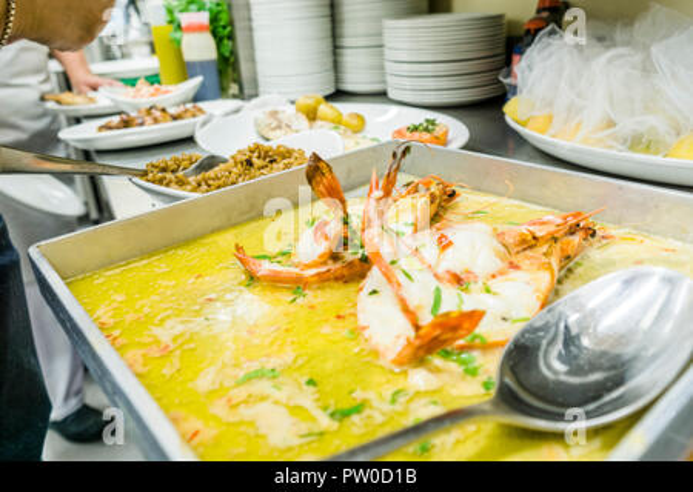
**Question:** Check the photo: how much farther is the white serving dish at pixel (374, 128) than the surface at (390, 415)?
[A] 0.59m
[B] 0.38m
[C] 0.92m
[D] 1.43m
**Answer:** A

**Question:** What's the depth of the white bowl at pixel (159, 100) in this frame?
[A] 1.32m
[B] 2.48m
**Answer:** A

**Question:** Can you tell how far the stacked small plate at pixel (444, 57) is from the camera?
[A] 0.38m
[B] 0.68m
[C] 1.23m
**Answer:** C

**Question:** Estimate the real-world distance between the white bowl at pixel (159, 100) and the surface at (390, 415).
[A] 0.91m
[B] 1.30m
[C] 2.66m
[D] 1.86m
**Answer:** A

